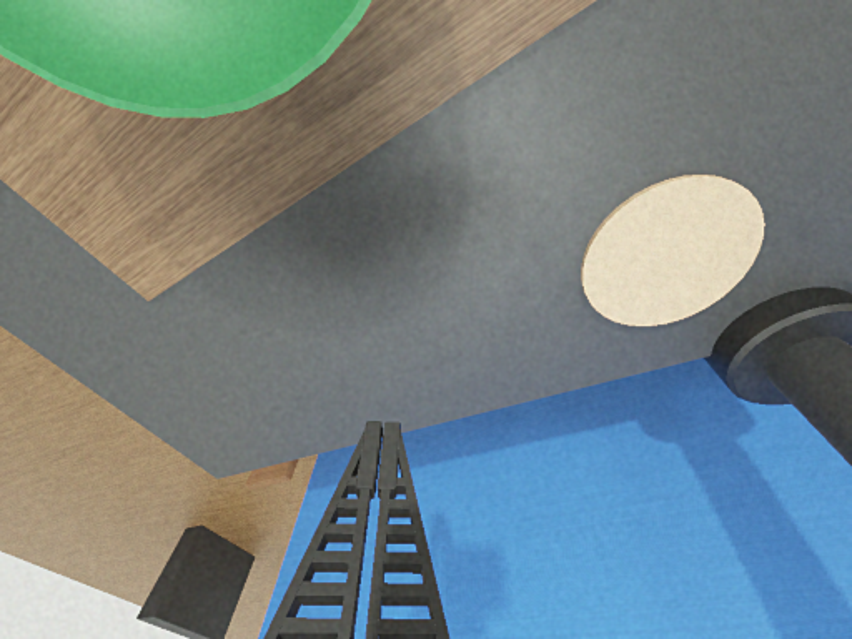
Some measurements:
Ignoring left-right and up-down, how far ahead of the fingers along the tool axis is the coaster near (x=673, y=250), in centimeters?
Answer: 11.0 centimeters
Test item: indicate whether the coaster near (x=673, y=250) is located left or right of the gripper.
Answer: Right
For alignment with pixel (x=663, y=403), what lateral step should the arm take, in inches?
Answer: 11.3 inches to the right
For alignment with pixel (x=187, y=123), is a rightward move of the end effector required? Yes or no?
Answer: No
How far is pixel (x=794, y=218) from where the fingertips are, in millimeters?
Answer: 255 millimeters
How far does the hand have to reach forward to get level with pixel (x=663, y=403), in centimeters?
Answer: 18.9 centimeters
